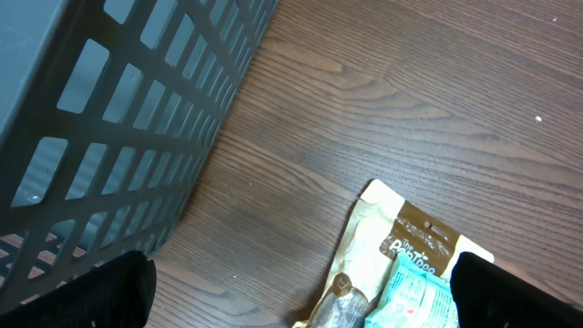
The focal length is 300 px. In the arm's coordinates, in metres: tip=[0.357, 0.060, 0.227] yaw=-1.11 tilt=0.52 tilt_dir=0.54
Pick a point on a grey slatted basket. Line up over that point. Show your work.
Grey slatted basket: pixel (170, 59)
Going straight down, the gripper lands at: (301, 208)
Error right in the picture ≈ -0.067 m
Error up in the picture ≈ 0.094 m
Picture right, in the arm's axes = (cos(yaw), sin(yaw)) = (cos(-1.11), sin(-1.11)) = (0.445, -0.896)
Picture up, in the arm's axes = (-sin(yaw), cos(yaw)) = (0.896, 0.445)
Move = error right · picture right + error up · picture up = -0.067 · (0.445, -0.896) + 0.094 · (0.896, 0.445) = (0.054, 0.102) m
Goal = tip + move = (0.357, 0.060) + (0.054, 0.102) = (0.411, 0.162) m
Length of the move = √(0.054² + 0.102²) = 0.115 m
Already lined up (within 0.02 m)? 0.115 ≥ 0.02, so no
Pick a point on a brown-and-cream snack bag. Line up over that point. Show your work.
Brown-and-cream snack bag: pixel (392, 228)
Going straight down, the gripper lands at: (301, 208)
Error right in the picture ≈ 0.096 m
Error up in the picture ≈ -0.018 m
Picture right, in the arm's axes = (cos(yaw), sin(yaw)) = (cos(-1.11), sin(-1.11)) = (0.445, -0.896)
Picture up, in the arm's axes = (-sin(yaw), cos(yaw)) = (0.896, 0.445)
Move = error right · picture right + error up · picture up = 0.096 · (0.445, -0.896) + (-0.018) · (0.896, 0.445) = (0.027, -0.094) m
Goal = tip + move = (0.357, 0.060) + (0.027, -0.094) = (0.384, -0.034) m
Length of the move = √(0.027² + (-0.094)²) = 0.098 m
Already lined up (within 0.02 m)? 0.098 ≥ 0.02, so no
